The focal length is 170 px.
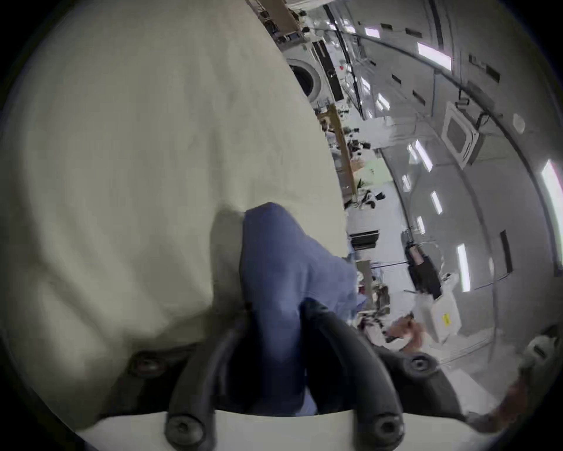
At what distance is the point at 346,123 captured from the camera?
5720 mm

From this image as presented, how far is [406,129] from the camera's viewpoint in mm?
4774

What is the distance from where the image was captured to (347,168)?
188.0 cm

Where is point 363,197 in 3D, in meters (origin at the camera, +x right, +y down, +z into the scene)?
(2.047, -0.716, 3.846)

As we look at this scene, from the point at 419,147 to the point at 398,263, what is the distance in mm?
4882

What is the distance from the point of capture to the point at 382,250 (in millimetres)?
6376

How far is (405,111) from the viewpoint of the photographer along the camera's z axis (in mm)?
4554

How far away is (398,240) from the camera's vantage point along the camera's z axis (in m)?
6.41

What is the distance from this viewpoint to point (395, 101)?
4.82 metres

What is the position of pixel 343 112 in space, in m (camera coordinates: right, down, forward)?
(2.385, -4.417, 5.229)

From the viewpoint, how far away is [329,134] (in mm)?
4902

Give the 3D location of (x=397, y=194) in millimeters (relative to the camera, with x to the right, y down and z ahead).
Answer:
(5723, -1535, 6879)

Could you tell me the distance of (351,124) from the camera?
5625 mm

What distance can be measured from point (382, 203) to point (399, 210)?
42.00 inches
